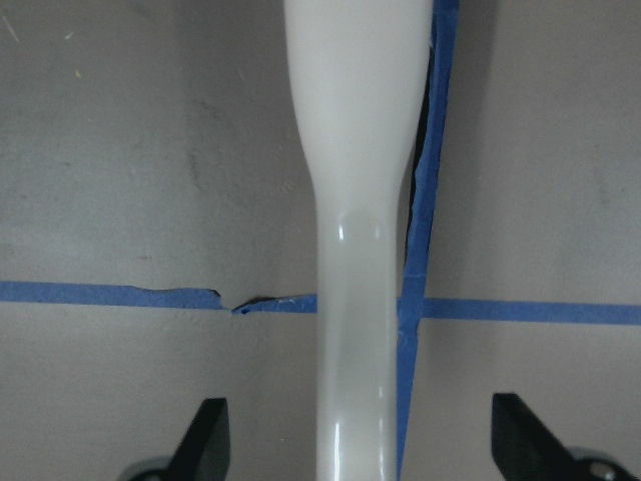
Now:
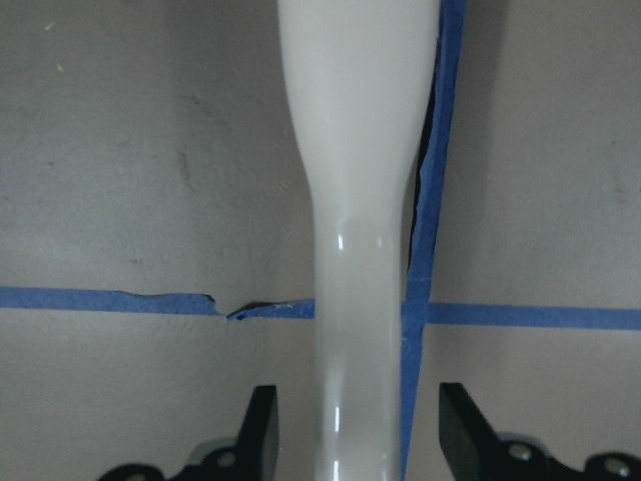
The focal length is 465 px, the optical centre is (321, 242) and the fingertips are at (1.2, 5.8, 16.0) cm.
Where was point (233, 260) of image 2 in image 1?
[239, 256]
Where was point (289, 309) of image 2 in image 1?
[291, 303]
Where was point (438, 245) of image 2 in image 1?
[432, 242]
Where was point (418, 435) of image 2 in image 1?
[413, 431]
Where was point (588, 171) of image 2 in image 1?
[573, 173]
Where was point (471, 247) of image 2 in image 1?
[463, 244]
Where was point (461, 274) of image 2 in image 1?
[454, 270]
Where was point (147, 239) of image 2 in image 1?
[157, 237]
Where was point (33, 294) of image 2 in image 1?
[47, 288]
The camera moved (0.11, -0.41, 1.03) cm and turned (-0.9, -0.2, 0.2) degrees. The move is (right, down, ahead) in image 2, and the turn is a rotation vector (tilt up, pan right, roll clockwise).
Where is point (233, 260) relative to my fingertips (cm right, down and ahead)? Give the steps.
Same point in image 1: (239, 256)
Lens distortion: small
Without the rotation = (239, 256) rotated by (0.9, 0.2, -0.2) degrees = (241, 249)
Shift in y = 249 - 260 = -11 px
Pixels from centre = 249 - 242 = 7 px
Depth = (focal length · move down - pixels from centre · move ahead) / shift = (465 · (-0.41) - 7 · 1.03) / (-11) = (-190.65 - 7.21) / (-11) = -197.86 / (-11) = 18.0 cm
Right of the camera = (x - centre x) · depth / focal length = (233 - 321) · 18.0 / 465 = -3.4 cm
Down from the camera = (y - centre y) · depth / focal length = (260 - 242) · 18.0 / 465 = 0.7 cm
Offset = (right, down, depth) - fingertips = (-3.4, 0.7, 18.0) - (1.2, 5.8, 16.0) = (-4.6, -5.1, 2.0) cm
If I closed now, would that point be between the fingertips? no
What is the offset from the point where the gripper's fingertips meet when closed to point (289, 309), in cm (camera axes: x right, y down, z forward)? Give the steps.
Same point in image 1: (291, 303)
Lens distortion: small
Without the rotation = (291, 303) rotated by (0.9, 0.2, -0.2) degrees = (293, 296)
Shift in y = 296 - 309 = -13 px
Pixels from centre = 296 - 242 = 54 px
Depth = (focal length · move down - pixels from centre · move ahead) / shift = (465 · (-0.41) - 54 · 1.03) / (-13) = (-190.65 - 55.62) / (-13) = -246.27 / (-13) = 18.9 cm
Right of the camera = (x - centre x) · depth / focal length = (289 - 321) · 18.9 / 465 = -1.3 cm
Down from the camera = (y - centre y) · depth / focal length = (309 - 242) · 18.9 / 465 = 2.7 cm
Offset = (right, down, depth) - fingertips = (-1.3, 2.7, 18.9) - (1.2, 5.8, 16.0) = (-2.5, -3.1, 2.9) cm
If I closed now, would that point be between the fingertips? no
